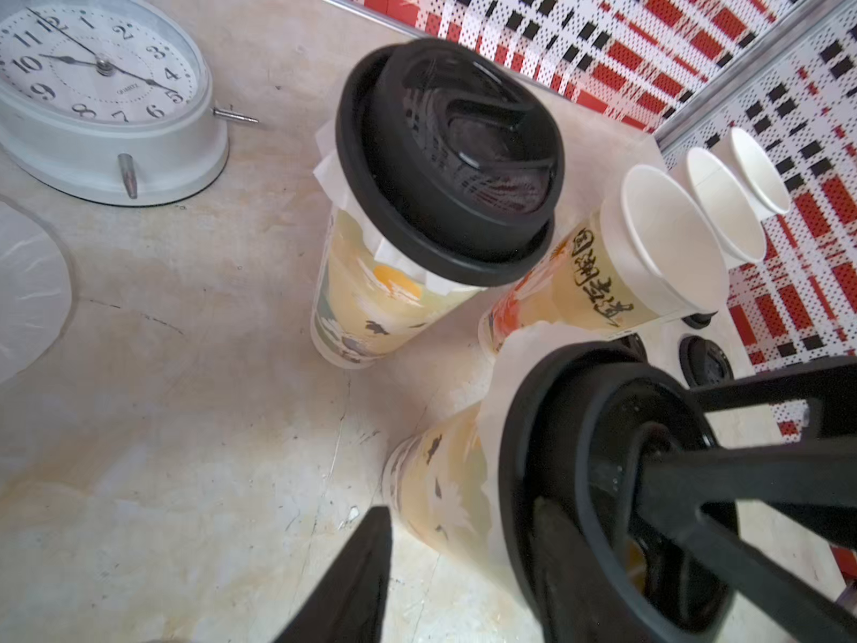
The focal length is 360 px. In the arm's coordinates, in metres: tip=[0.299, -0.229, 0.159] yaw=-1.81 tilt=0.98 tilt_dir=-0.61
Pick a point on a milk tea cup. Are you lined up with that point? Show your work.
Milk tea cup: pixel (440, 479)
Going straight down, the gripper lands at: (337, 502)
Gap right in the picture ≈ 0.014 m
Gap up in the picture ≈ 0.011 m
Picture right, in the arm's axes = (cos(yaw), sin(yaw)) = (cos(-1.81), sin(-1.81)) = (-0.237, -0.972)
Picture up, in the arm's axes = (-sin(yaw), cos(yaw)) = (0.972, -0.237)
Move = gap right * picture right + gap up * picture up = 0.014 * (-0.237, -0.972) + 0.011 * (0.972, -0.237) = (0.007, -0.016) m
Target = tip + move = (0.299, -0.229) + (0.007, -0.016) = (0.306, -0.245) m
Distance to move = sqrt(0.007^2 + (-0.016)^2) = 0.017 m
Lined up (within 0.02 m)? 0.017 < 0.02, so yes
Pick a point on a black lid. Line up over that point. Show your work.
Black lid: pixel (580, 423)
Going straight down, the gripper lands at: (337, 502)
Gap right in the picture ≈ 0.021 m
Gap up in the picture ≈ 0.023 m
Picture right, in the arm's axes = (cos(yaw), sin(yaw)) = (cos(-1.81), sin(-1.81)) = (-0.237, -0.972)
Picture up, in the arm's axes = (-sin(yaw), cos(yaw)) = (0.972, -0.237)
Move = gap right * picture right + gap up * picture up = 0.021 * (-0.237, -0.972) + 0.023 * (0.972, -0.237) = (0.017, -0.026) m
Target = tip + move = (0.299, -0.229) + (0.017, -0.026) = (0.316, -0.255) m
Distance to move = sqrt(0.017^2 + (-0.026)^2) = 0.031 m
Lined up before moving (within 0.02 m)? 0.031 >= 0.02, so no
